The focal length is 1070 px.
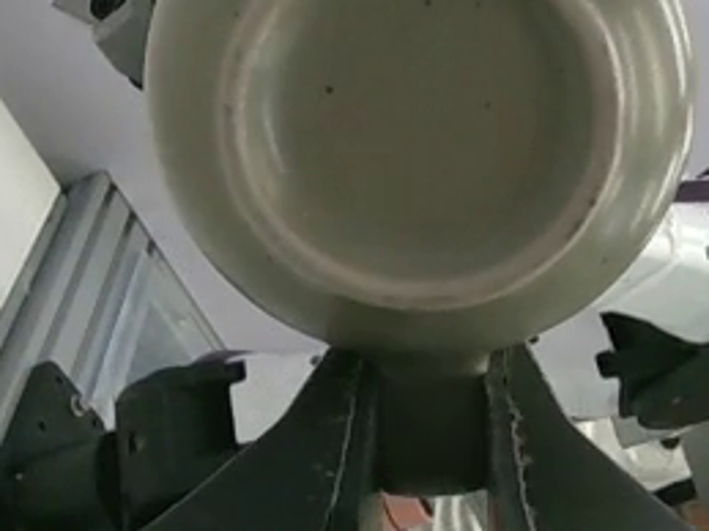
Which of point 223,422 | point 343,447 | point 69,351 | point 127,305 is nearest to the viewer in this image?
point 343,447

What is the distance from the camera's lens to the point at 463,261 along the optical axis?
11.0 cm

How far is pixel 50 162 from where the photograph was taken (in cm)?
84.2

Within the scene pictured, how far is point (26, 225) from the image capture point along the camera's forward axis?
2.384 feet

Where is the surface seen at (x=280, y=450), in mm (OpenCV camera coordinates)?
(-7, 17, 101)

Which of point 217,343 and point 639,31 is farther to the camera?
point 217,343

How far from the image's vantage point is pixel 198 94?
4.31 inches

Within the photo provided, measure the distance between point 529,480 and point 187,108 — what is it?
0.051 meters

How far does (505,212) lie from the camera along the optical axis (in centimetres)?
10.9

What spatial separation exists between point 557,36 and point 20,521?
1.812 feet

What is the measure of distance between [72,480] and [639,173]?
0.523 meters

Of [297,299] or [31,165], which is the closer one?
[297,299]

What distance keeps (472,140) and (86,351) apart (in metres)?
0.663

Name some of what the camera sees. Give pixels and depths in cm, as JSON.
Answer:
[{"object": "olive cup", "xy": [417, 86], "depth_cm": 10.7}]

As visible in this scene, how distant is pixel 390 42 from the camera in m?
0.106

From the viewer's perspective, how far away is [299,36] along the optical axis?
10.6cm

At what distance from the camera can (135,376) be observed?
79.3cm

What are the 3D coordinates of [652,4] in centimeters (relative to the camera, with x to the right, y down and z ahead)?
(3.0, -2.7, 10.6)
